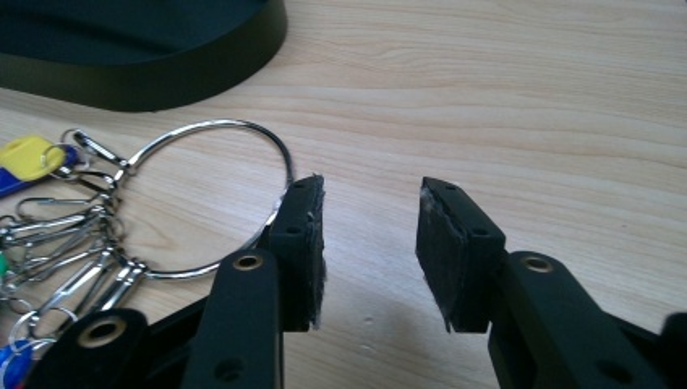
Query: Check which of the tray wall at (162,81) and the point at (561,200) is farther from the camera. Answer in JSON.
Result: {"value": "tray wall at (162,81)"}
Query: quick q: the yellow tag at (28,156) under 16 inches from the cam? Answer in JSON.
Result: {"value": true}
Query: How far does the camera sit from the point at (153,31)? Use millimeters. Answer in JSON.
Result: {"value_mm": 240}
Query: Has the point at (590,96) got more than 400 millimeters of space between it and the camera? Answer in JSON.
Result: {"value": false}
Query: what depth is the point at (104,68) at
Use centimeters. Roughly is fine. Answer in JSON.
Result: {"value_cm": 17}
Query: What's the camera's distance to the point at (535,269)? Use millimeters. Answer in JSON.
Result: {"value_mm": 68}
